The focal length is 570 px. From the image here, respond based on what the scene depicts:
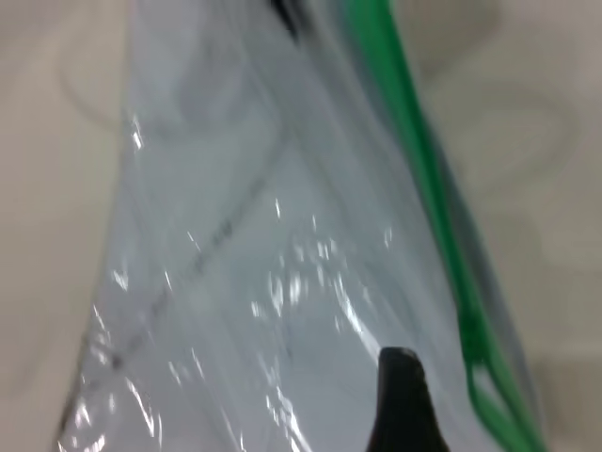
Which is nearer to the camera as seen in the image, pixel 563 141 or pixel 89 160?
pixel 563 141

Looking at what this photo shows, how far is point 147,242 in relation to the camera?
0.949 ft

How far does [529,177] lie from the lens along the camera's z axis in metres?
0.235

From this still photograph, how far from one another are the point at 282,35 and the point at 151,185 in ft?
0.330

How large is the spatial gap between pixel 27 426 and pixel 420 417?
0.829 feet

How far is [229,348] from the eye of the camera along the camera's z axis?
0.854 feet

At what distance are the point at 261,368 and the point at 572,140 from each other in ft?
0.528

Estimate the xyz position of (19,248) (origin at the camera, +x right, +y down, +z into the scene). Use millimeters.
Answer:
(-151, 9, 316)

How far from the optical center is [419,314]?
9.26 inches

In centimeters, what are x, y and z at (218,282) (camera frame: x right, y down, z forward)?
(-3.6, 2.4, 27.0)

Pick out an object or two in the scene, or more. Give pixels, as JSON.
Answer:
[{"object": "split green zipper", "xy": [423, 169]}]

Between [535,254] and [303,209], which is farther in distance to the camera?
[303,209]

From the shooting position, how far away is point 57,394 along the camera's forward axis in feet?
0.932

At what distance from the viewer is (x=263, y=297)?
0.260 m

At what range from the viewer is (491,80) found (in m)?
0.250

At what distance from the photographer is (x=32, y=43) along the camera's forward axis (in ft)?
1.148

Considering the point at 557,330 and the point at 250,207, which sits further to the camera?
the point at 250,207

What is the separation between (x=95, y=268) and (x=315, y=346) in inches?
4.92
